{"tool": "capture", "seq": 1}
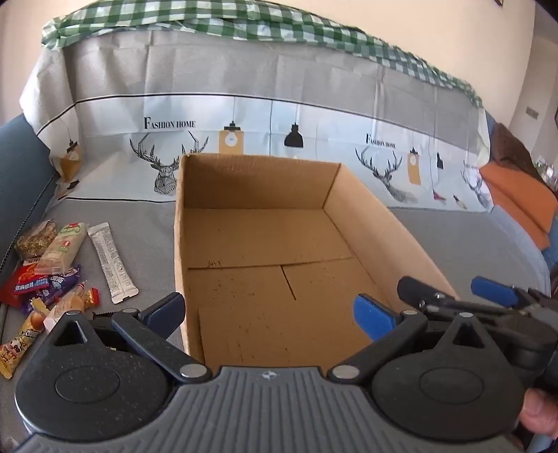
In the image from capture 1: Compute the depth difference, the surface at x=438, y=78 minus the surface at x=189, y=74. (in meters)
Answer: The surface at x=438, y=78 is farther by 0.200 m.
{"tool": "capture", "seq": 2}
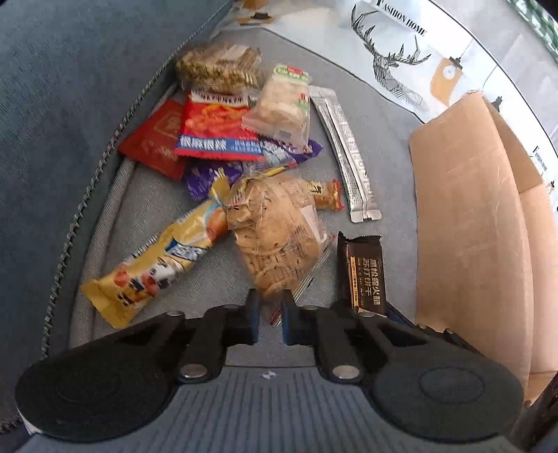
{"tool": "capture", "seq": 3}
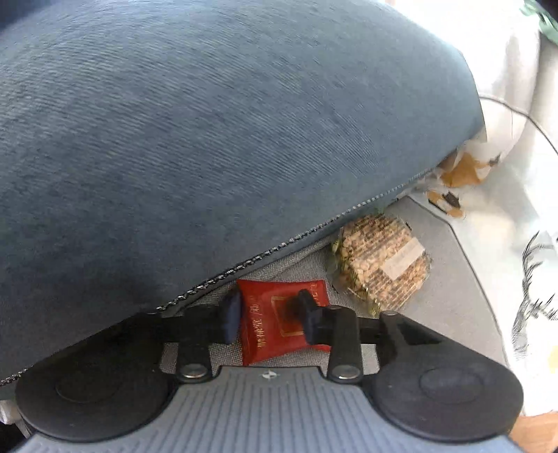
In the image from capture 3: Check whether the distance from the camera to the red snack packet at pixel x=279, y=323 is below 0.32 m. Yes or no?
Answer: yes
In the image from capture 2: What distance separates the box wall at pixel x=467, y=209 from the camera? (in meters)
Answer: 0.201 m from the camera.
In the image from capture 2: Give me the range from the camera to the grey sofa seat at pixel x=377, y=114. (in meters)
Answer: About 0.298 m from the camera.
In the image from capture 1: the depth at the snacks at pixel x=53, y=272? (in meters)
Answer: The depth is 0.256 m.
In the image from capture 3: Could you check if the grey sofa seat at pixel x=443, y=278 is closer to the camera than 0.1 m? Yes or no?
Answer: no
